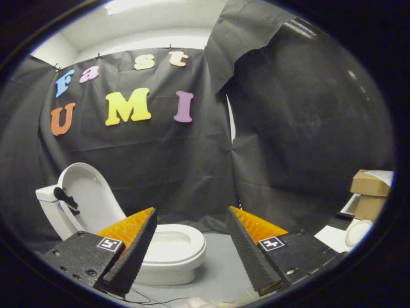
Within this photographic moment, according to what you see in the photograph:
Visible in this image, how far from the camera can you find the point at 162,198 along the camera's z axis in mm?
1107

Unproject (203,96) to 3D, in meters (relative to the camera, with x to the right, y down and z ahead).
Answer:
(0.000, -0.592, 1.149)

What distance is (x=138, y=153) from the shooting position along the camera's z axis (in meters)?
1.026

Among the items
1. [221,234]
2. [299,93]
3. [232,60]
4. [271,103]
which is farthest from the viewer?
[221,234]

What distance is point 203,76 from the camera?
3.750 ft

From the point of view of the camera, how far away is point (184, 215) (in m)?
1.161

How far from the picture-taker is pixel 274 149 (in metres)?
0.663

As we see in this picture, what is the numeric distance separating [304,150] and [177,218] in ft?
3.914

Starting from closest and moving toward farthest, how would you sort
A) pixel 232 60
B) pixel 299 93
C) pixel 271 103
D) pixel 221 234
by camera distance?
1. pixel 299 93
2. pixel 271 103
3. pixel 232 60
4. pixel 221 234

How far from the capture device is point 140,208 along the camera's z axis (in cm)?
105.4

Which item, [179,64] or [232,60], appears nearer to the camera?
[232,60]

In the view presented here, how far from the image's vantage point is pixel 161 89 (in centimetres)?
104.3

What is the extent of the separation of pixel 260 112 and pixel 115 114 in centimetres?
109.4

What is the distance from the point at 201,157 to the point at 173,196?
469 mm

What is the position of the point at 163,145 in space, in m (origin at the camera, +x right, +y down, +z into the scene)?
(-0.336, -0.079, 1.093)

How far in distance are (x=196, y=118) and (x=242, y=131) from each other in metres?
0.444

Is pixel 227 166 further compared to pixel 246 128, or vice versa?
pixel 227 166

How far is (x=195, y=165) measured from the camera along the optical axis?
118.0 cm

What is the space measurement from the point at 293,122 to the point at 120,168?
1228mm

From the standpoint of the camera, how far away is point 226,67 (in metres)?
0.844

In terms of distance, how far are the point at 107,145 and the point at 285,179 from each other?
127.2cm

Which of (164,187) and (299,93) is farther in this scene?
(164,187)

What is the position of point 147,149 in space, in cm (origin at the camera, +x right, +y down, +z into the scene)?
(-46.8, -3.9, 104.9)
